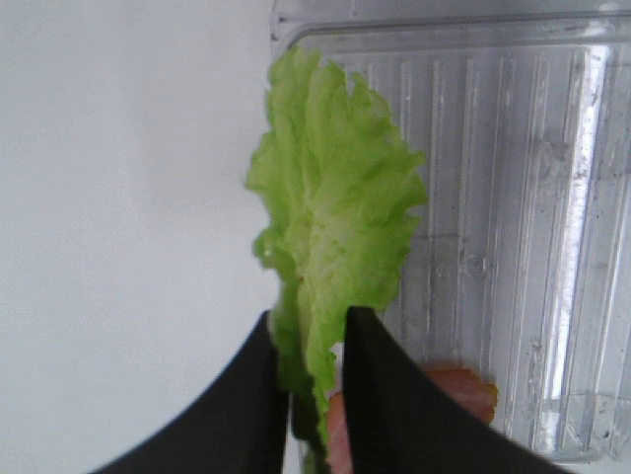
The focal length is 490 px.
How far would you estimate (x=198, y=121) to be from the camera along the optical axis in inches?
6.97

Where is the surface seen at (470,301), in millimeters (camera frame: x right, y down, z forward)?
(62, 34, 194)

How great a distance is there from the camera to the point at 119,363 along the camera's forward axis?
210 millimetres

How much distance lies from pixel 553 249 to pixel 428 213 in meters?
0.049

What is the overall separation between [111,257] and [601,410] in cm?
20.9

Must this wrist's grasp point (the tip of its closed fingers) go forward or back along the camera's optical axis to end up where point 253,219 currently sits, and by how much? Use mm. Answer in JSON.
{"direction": "forward", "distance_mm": 66}

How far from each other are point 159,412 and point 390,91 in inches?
6.58

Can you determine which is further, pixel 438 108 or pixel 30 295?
pixel 30 295

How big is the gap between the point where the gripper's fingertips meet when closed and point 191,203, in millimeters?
88

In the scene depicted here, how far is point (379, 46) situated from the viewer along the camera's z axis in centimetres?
16.7

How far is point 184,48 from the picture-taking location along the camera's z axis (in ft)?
0.556

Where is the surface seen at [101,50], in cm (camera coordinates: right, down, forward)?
(-7.4, -5.7, 17.1)

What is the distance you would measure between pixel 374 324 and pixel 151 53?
12.4cm

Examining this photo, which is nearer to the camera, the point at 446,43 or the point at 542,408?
the point at 446,43

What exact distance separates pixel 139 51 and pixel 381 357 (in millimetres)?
136

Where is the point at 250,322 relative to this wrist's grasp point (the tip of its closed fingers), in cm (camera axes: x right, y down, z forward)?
(-2.6, 1.2, 8.0)

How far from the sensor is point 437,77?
170 millimetres

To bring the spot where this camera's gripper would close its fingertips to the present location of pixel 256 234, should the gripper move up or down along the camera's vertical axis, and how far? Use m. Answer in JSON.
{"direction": "up", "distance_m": 0.024}

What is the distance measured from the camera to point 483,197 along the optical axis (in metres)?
0.181

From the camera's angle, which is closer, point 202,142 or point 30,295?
point 202,142

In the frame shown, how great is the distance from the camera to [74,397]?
0.216 meters

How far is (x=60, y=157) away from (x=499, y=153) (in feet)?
0.530

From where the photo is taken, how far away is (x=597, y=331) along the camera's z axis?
19.4cm

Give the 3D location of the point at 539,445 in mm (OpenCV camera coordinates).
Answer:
(96, 97, 208)

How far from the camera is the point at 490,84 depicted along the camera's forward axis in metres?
0.170
